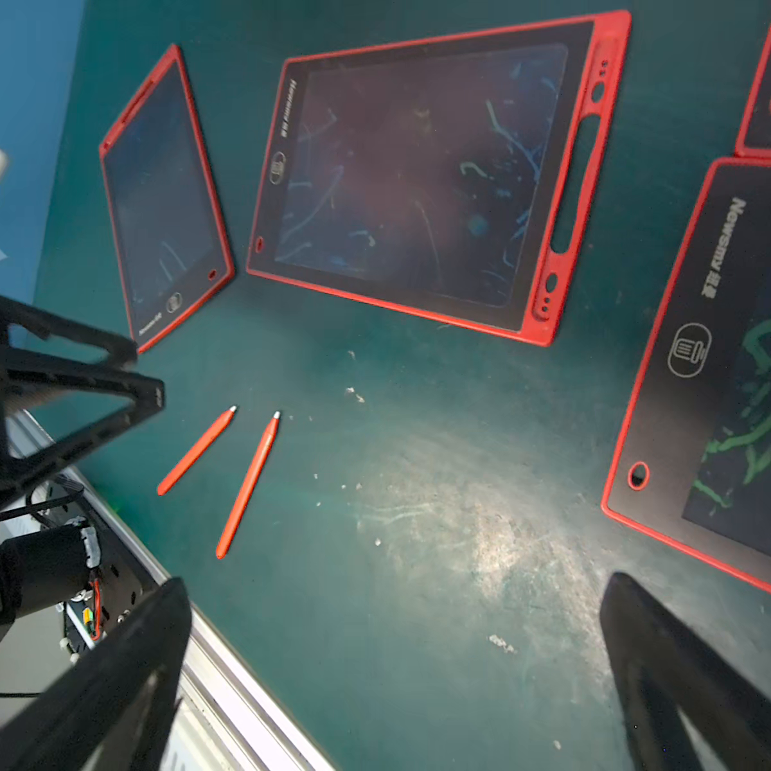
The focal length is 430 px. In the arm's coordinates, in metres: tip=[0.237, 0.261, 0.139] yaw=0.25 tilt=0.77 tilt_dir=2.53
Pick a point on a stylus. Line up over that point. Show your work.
Stylus: at (272, 429)
Spot straight below the gripper: (544, 504)
Error right in the image ≈ -0.181 m
Error up in the image ≈ 0.027 m
Image right, in the arm's axes = (cos(yaw), sin(yaw)) = (cos(0.25), sin(0.25)) = (0.969, 0.247)
Image up, in the arm's axes = (-sin(yaw), cos(yaw)) = (-0.247, 0.969)
Move = error right * image right + error up * image up = -0.181 * (0.969, 0.247) + 0.027 * (-0.247, 0.969) = (-0.182, -0.019) m
Goal = tip + move = (0.237, 0.261) + (-0.182, -0.019) = (0.055, 0.242) m
Length of the move = sqrt((-0.182)^2 + (-0.019)^2) = 0.183 m
Lined up before the move (within 0.02 m)? 0.183 >= 0.02, so no
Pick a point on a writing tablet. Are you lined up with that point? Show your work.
Writing tablet: at (169, 231)
Spot straight below the gripper: (544, 504)
Error right in the image ≈ -0.310 m
Error up in the image ≈ 0.183 m
Image right, in the arm's axes = (cos(yaw), sin(yaw)) = (cos(0.25), sin(0.25)) = (0.969, 0.247)
Image up, in the arm's axes = (-sin(yaw), cos(yaw)) = (-0.247, 0.969)
Move = error right * image right + error up * image up = -0.310 * (0.969, 0.247) + 0.183 * (-0.247, 0.969) = (-0.346, 0.101) m
Goal = tip + move = (0.237, 0.261) + (-0.346, 0.101) = (-0.109, 0.362) m
Length of the move = sqrt((-0.346)^2 + 0.101^2) = 0.360 m
Lined up (within 0.02 m)? 0.360 >= 0.02, so no
